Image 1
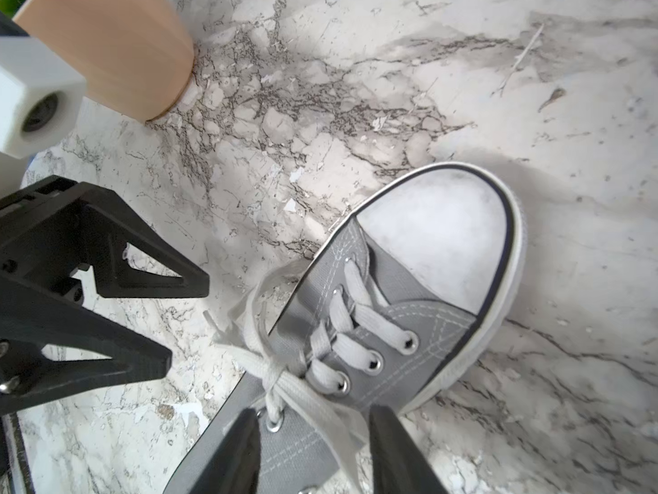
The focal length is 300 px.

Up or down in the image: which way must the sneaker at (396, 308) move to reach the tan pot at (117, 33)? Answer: Up
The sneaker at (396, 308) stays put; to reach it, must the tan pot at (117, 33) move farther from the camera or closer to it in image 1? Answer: Closer
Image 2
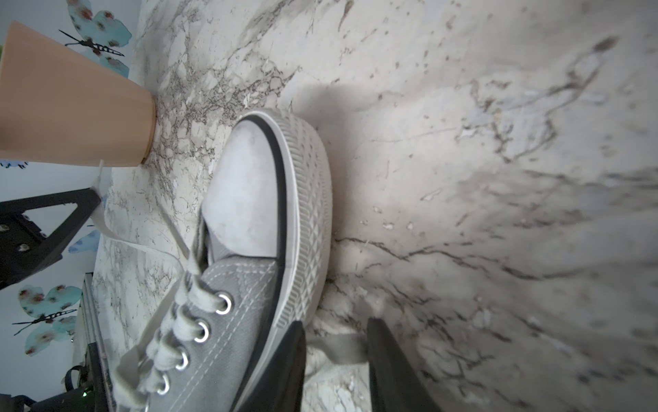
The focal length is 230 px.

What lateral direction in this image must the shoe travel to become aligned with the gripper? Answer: Right
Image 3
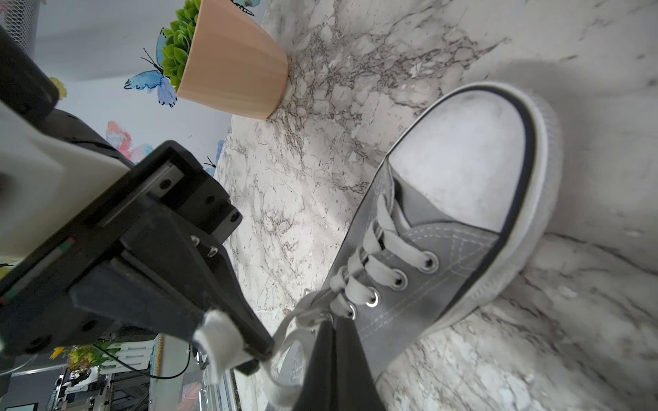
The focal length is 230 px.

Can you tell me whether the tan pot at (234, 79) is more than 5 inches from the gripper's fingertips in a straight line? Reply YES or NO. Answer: YES
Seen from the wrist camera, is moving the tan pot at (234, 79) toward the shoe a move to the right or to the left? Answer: Right
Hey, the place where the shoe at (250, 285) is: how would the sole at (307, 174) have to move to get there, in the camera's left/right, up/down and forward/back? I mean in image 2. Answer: Left by 0.9 inches, down by 1.7 inches, back by 0.0 inches
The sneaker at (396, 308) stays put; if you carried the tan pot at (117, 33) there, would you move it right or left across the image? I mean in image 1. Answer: Right
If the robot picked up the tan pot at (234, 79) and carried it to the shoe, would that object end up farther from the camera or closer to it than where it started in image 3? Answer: Closer
